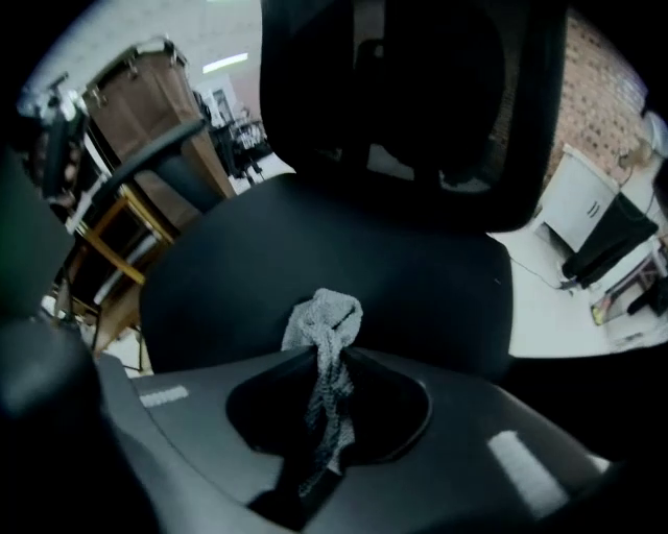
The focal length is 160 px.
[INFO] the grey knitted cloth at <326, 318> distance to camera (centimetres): 11.0
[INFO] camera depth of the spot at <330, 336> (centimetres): 10.0
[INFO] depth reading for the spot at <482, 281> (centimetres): 13.3
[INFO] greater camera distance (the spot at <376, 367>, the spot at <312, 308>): spot at <312, 308>
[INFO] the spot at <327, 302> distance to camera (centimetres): 11.3
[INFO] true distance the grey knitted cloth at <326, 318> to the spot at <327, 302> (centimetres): 1.1
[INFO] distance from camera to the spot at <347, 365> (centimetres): 9.4
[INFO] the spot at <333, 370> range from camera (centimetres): 9.3
